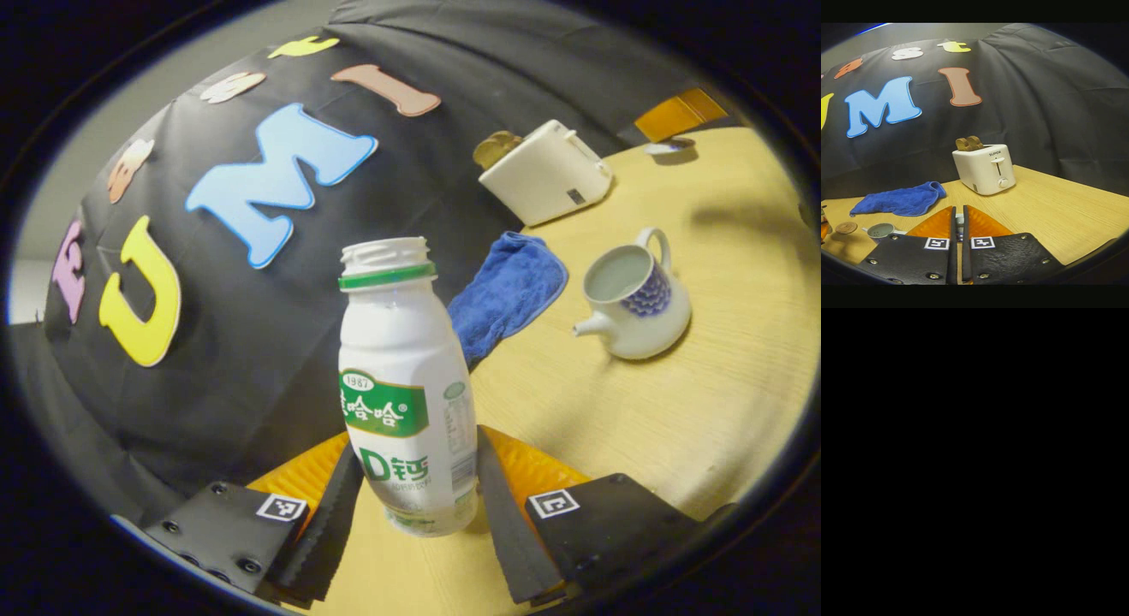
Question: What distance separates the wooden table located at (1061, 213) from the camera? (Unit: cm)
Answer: Around 20.3cm.

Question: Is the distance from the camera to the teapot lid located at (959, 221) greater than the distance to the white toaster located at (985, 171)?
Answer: No.

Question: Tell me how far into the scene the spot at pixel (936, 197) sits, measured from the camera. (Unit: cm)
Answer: Around 40.7cm.

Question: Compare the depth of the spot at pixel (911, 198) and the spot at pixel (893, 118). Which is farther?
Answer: The spot at pixel (893, 118).

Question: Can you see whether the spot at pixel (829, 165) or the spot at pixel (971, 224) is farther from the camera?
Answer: The spot at pixel (829, 165).

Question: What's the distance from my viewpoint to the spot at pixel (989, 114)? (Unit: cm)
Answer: Around 58.5cm.

